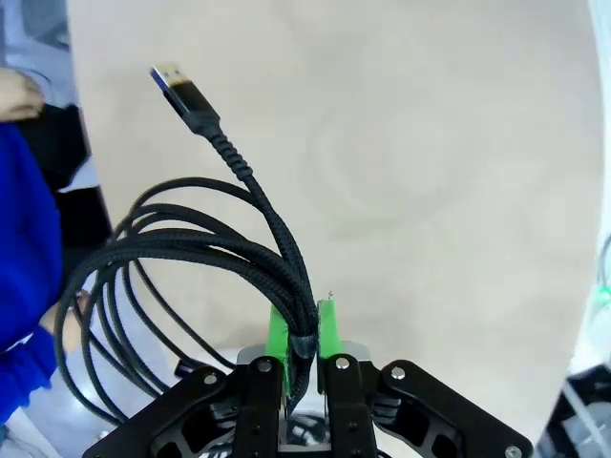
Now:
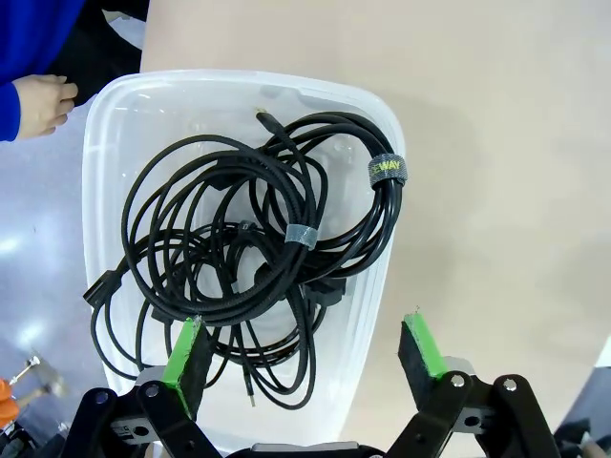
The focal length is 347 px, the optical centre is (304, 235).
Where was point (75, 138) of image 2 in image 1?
hidden
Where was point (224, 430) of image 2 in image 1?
out of view
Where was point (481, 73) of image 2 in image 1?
[407, 281]
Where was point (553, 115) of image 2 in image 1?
[476, 285]
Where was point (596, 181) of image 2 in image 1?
[524, 309]
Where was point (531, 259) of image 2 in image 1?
[472, 374]
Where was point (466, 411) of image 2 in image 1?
on the gripper
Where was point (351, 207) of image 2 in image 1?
hidden
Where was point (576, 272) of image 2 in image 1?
[515, 366]
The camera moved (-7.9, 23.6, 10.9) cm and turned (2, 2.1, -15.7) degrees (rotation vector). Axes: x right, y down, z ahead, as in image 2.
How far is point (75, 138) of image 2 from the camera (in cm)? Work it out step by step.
Same point in image 1: hidden, so can't triangulate
Estimated depth ≈ 125.5 cm
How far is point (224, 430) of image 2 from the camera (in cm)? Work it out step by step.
Same point in image 1: out of view, so can't triangulate
Estimated depth ≈ 42.3 cm
